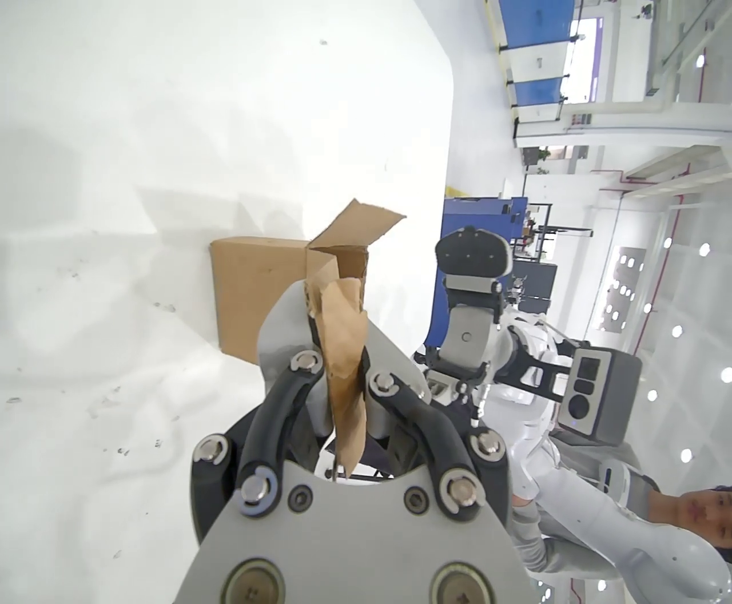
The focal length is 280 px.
**how far apart the point at (213, 285) and the point at (523, 40)
(in cm) Roughly is fine.**
about 556cm

**Please report the distance between the lens and the point at (523, 40). (in cm) Roughly is fine.**
about 350cm

**For the point at (494, 277) and the point at (457, 138), whose distance to the camera is larger?**
the point at (457, 138)

**What's the depth to the point at (213, 285)? (in cm) Roughly is fine.**
about 19cm

